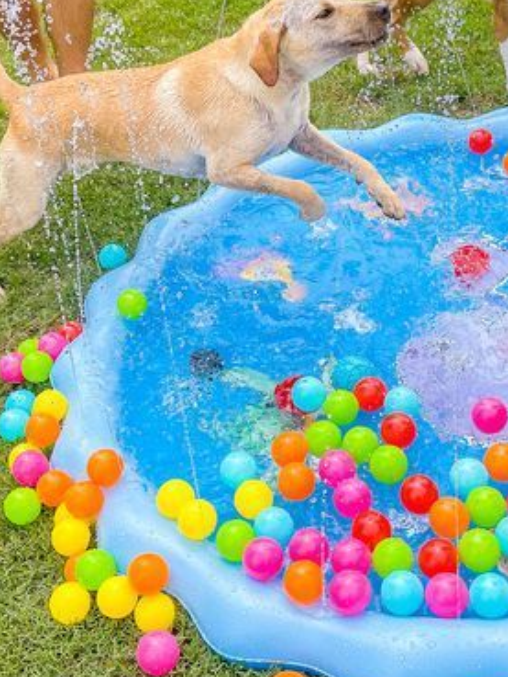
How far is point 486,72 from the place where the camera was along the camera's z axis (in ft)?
16.7

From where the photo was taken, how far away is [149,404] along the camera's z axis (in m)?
3.57

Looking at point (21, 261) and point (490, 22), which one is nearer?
point (21, 261)

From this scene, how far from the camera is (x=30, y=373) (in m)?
3.71

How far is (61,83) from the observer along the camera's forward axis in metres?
4.00

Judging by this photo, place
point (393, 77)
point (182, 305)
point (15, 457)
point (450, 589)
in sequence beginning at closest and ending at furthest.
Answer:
point (450, 589)
point (15, 457)
point (182, 305)
point (393, 77)

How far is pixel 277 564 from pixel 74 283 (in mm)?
1745

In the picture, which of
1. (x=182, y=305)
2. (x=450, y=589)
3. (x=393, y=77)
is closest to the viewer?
(x=450, y=589)

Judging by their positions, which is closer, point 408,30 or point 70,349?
point 70,349

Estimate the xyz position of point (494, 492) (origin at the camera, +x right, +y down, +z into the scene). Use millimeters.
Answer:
(653, 417, 2958)

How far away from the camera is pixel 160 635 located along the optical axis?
9.12 ft

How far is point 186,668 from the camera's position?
2.77 metres

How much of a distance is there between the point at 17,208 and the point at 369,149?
1.49 meters

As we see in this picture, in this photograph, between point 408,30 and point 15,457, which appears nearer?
point 15,457

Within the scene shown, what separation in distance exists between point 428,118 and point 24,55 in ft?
5.92

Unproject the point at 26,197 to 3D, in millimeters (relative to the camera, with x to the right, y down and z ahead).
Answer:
(-832, -520, 4014)

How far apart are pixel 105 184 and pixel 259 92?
1218mm

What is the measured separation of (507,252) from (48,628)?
82.8 inches

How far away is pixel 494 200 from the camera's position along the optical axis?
425cm

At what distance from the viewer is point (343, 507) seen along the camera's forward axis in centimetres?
307

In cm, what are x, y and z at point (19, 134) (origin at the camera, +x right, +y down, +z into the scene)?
(-84, -73, 393)

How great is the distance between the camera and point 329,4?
3.56 meters

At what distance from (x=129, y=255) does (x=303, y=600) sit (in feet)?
6.38
